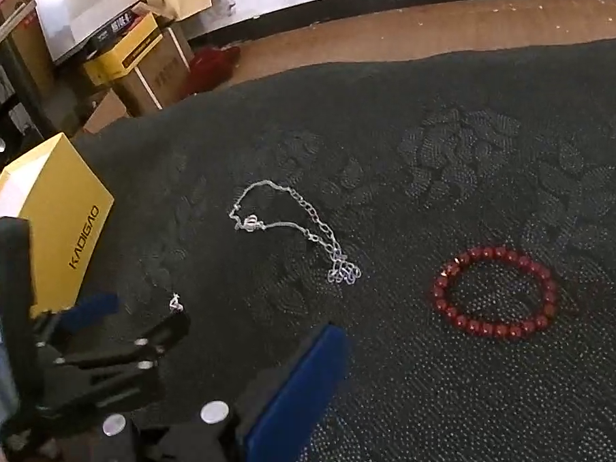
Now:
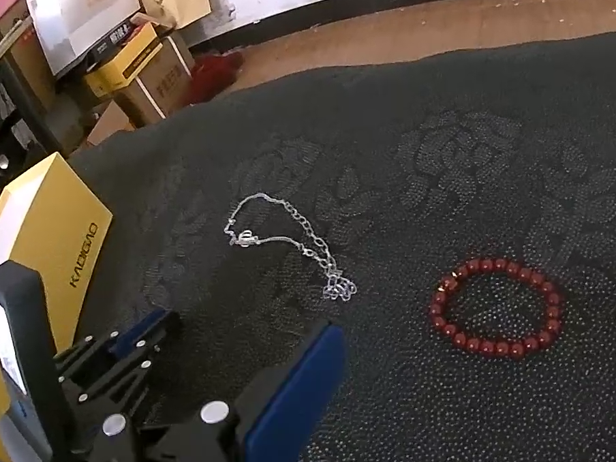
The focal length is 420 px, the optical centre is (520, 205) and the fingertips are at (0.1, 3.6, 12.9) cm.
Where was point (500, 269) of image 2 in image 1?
[500, 257]
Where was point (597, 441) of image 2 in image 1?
[591, 420]
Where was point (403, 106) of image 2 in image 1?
[405, 102]
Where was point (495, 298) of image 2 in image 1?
[495, 284]
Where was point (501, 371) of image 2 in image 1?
[499, 352]
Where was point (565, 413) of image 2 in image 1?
[561, 393]
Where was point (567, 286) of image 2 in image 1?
[562, 274]
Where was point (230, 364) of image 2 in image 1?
[232, 343]
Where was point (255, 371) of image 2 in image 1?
[256, 370]
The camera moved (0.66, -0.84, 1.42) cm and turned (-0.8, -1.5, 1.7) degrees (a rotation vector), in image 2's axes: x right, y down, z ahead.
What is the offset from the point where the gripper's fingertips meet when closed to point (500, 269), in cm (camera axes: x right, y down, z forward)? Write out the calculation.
Same point in image 1: (500, 257)
Lens distortion: small
With the camera's turn undone = (500, 257) rotated by (0.8, 1.5, -1.7) degrees = (512, 251)
Shift in y = 251 - 269 = -18 px
Pixels from centre = 251 - 205 = 46 px
Depth = (focal length * move down - pixels from centre * move ahead) / shift = (420 * (-0.84) - 46 * 1.42) / (-18) = (-352.8 - 65.32) / (-18) = -418.12 / (-18) = 23.2 cm
Right of the camera = (x - centre x) * depth / focal length = (500 - 520) * 23.2 / 420 = -1.1 cm
Down from the camera = (y - centre y) * depth / focal length = (269 - 205) * 23.2 / 420 = 3.5 cm
Offset = (right, down, depth) - fingertips = (-1.1, 3.5, 23.2) - (0.1, 3.6, 12.9) = (-1.2, -0.1, 10.3) cm
Between the fingers? no
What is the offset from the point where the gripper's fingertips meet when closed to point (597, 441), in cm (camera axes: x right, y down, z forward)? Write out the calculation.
Same point in image 1: (591, 420)
Lens distortion: too large to triangulate
Depth ~ 17.7 cm
Right of the camera ~ 3.7 cm
Down from the camera ~ 11.4 cm
Offset = (right, down, depth) - fingertips = (3.7, 11.4, 17.7) - (0.1, 3.6, 12.9) = (3.6, 7.8, 4.8) cm
Between the fingers? no
